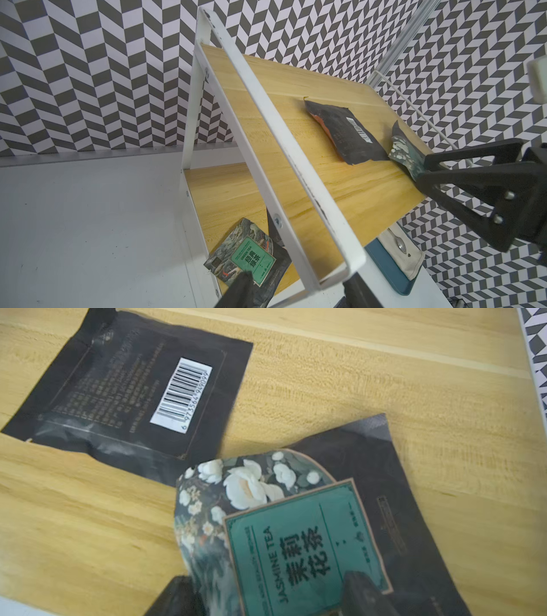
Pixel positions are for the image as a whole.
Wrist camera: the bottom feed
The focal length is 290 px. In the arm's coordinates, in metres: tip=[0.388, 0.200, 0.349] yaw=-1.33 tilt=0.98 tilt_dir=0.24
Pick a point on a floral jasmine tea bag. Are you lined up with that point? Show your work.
Floral jasmine tea bag: at (245, 481)
Where the gripper would land if lowered vertically: (252, 585)
Gap right in the image ~ -0.002 m
Gap up in the image ~ 0.025 m
Image right, in the arm's axes = (cos(yaw), sin(yaw)) = (cos(-1.33), sin(-1.33)) = (0.238, -0.971)
Image up, in the arm's axes = (-sin(yaw), cos(yaw)) = (0.971, 0.238)
Move = gap right * image right + gap up * image up = -0.002 * (0.238, -0.971) + 0.025 * (0.971, 0.238) = (0.024, 0.008) m
Goal = tip + move = (0.388, 0.200) + (0.024, 0.008) = (0.412, 0.208) m
Length of the move = sqrt(0.024**2 + 0.008**2) = 0.025 m
Lined up (within 0.02 m)? 0.025 >= 0.02, so no
